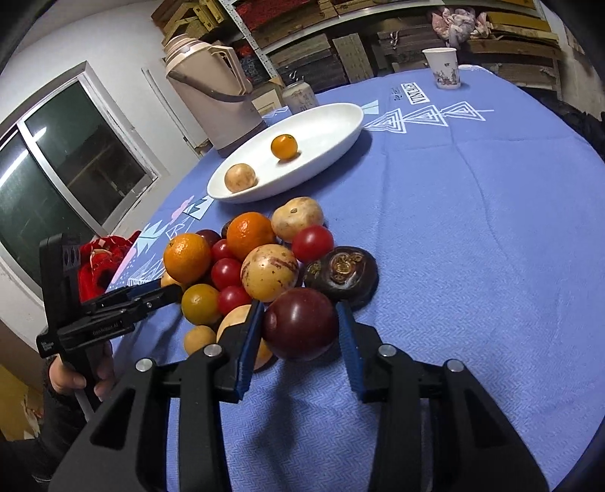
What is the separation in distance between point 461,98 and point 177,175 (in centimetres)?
159.6

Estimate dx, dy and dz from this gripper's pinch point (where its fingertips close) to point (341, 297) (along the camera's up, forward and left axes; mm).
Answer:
(8, 3, -24)

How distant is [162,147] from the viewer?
49.52 inches

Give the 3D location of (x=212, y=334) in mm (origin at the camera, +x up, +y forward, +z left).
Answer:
(-66, 163, 67)

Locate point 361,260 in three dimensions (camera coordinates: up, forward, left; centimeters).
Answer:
(-0.7, 14.1, -3.9)

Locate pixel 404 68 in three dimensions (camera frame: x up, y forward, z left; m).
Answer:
(1.005, 0.900, -0.586)

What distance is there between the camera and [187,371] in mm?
61

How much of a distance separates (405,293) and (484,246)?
6.6 cm

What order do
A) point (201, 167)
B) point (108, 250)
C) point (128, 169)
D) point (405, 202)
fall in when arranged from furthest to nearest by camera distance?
point (128, 169)
point (108, 250)
point (201, 167)
point (405, 202)

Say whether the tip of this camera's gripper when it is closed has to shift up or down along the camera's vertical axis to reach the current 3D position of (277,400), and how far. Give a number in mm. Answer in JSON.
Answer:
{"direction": "down", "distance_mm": 55}

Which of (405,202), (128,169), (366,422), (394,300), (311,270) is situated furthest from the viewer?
(128,169)

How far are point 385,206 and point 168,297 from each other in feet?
0.71

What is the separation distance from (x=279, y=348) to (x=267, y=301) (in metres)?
0.06

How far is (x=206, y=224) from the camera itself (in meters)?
0.33

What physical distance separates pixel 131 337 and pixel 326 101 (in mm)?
631

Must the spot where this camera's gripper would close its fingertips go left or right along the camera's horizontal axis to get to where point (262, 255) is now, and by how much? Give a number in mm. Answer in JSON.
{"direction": "left", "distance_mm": 27}

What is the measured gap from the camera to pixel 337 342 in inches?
5.12

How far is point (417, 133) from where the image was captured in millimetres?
239

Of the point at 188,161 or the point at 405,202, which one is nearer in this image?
the point at 405,202

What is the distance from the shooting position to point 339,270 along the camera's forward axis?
14.1cm

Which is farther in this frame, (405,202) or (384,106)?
(384,106)

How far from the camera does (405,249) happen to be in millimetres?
150

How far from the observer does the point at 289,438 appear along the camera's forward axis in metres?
0.10

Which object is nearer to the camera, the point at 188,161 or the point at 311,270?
the point at 311,270

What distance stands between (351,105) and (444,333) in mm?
328

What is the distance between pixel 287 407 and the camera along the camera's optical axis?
0.11 m

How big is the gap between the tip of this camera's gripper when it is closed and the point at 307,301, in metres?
0.02
